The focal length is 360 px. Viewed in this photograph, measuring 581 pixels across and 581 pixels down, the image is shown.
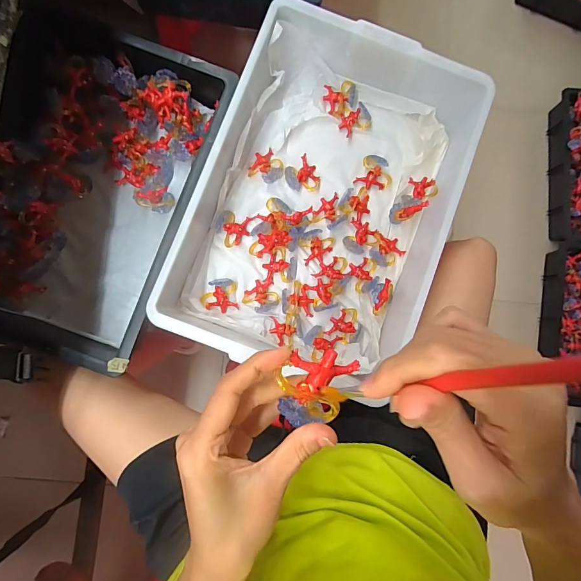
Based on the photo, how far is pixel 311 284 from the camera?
583mm

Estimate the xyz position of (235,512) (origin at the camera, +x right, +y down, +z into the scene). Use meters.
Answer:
(-0.031, 0.124, 0.206)

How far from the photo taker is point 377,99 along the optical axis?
23.63 inches

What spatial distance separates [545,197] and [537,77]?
15.87 inches

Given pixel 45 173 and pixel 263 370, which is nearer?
pixel 263 370

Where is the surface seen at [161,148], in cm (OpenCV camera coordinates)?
(-20.2, -22.4, 57.2)

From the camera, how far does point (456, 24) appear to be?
1185 mm

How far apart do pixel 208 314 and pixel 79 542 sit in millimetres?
763

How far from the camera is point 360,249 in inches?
22.92

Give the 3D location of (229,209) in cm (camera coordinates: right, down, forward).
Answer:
(-9.8, -13.1, 58.5)

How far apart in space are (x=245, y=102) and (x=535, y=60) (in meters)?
1.211

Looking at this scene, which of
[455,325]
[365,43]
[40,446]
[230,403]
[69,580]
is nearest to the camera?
[455,325]

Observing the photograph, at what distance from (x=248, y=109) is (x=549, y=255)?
41.34 inches

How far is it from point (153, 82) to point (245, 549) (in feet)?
1.957

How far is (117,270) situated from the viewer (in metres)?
0.569

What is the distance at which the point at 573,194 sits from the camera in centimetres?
108.7

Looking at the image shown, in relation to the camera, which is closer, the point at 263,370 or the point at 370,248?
the point at 263,370

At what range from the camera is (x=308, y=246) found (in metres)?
0.586

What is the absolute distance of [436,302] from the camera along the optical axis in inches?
21.89

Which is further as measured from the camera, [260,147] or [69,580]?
[69,580]

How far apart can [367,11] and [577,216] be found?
0.935 meters

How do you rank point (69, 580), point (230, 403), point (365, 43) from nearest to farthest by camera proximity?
point (230, 403), point (365, 43), point (69, 580)

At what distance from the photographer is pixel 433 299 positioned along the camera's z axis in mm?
562
